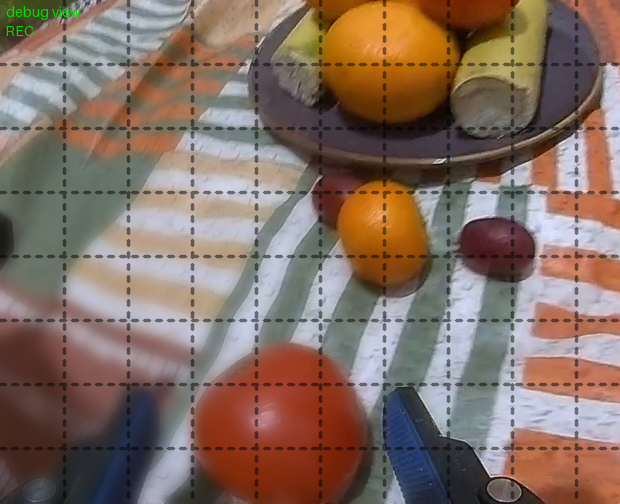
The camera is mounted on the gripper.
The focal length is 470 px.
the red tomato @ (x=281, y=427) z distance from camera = 100 mm
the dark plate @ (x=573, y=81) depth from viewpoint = 187 mm
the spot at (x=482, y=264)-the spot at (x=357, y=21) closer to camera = the spot at (x=482, y=264)
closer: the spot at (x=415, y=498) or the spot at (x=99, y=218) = the spot at (x=415, y=498)
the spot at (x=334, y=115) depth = 233 mm
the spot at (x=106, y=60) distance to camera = 315 mm
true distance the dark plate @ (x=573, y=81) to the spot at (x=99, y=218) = 246 mm
